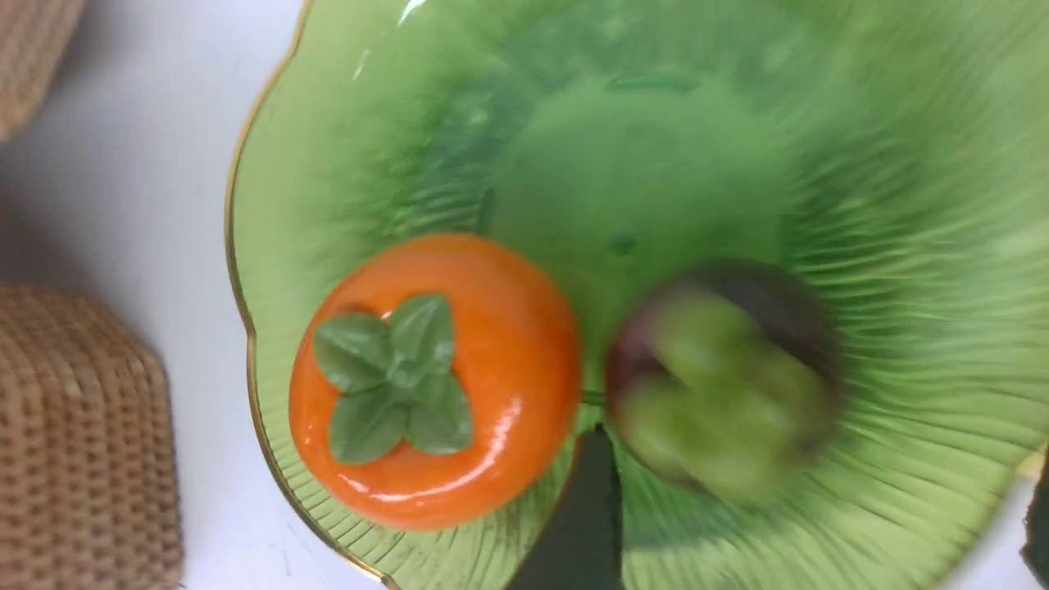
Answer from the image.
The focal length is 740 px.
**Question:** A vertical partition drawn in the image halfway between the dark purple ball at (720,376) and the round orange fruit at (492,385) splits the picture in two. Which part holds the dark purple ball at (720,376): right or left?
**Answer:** Right

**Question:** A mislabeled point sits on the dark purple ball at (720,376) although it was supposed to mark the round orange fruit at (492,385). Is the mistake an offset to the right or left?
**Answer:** Right

